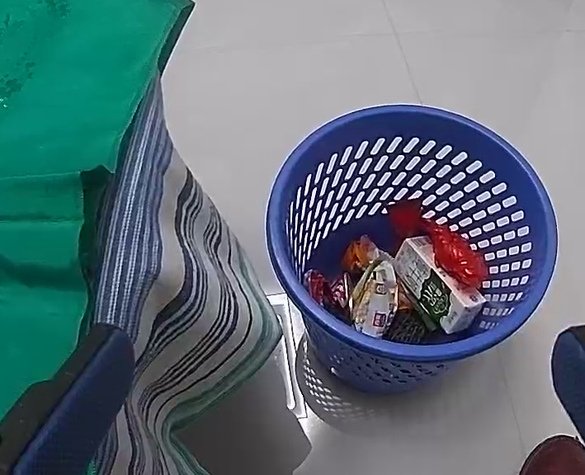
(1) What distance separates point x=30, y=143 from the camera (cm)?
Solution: 18.9 cm
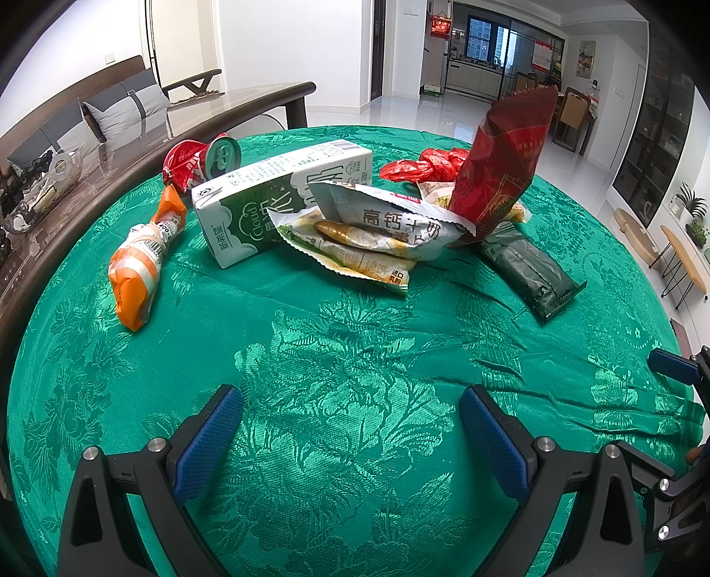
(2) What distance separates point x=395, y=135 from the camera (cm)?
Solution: 30.9 cm
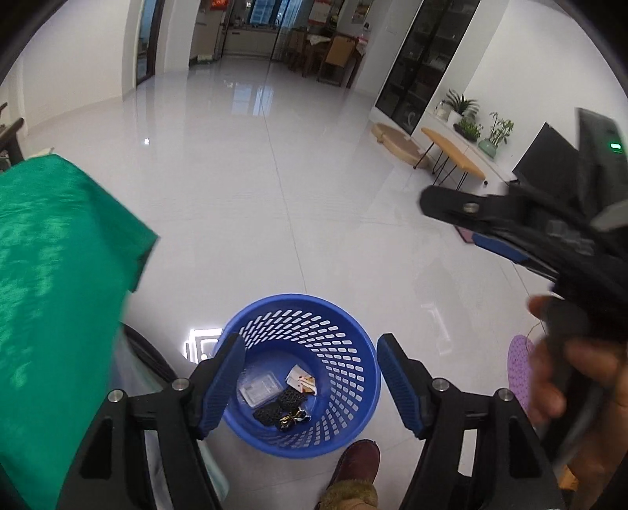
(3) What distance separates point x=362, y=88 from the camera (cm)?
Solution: 283.6 cm
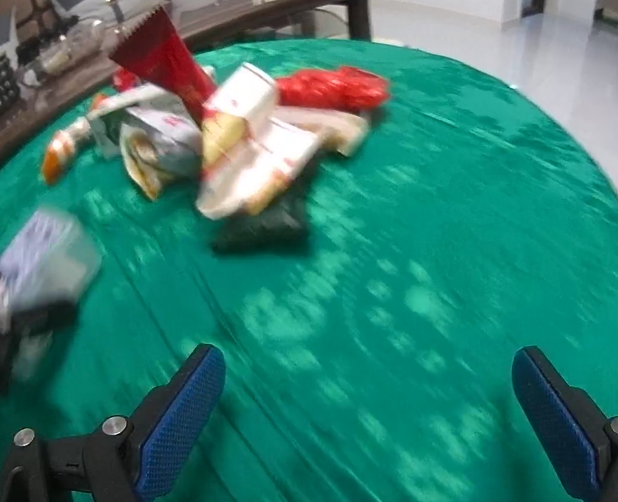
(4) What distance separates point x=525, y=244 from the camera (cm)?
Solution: 15.7 cm
